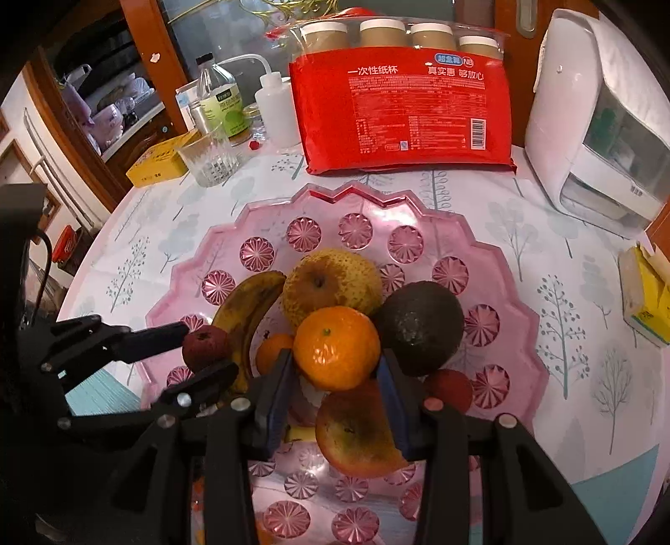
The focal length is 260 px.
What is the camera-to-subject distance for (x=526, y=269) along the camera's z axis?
215 millimetres

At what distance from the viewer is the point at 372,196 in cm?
19.0

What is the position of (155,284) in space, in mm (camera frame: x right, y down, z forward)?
(-233, -6, 269)

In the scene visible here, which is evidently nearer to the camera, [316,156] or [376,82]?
[376,82]

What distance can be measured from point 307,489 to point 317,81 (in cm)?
36.9

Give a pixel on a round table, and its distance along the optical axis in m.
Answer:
(524,218), 0.246 m

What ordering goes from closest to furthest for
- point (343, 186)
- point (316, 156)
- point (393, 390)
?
point (393, 390)
point (343, 186)
point (316, 156)

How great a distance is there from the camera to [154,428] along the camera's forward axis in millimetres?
58

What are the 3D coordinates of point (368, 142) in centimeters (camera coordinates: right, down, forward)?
(3.7, -16.7, 25.8)

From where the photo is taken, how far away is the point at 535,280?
0.208 meters

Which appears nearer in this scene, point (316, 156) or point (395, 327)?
point (395, 327)

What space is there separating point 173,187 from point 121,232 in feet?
0.444

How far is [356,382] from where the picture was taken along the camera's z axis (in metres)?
0.107

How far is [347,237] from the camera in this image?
0.212 meters

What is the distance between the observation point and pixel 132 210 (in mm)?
375

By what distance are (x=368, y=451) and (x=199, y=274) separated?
178mm

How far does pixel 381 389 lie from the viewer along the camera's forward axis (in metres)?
0.107

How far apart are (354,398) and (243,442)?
7.8 cm
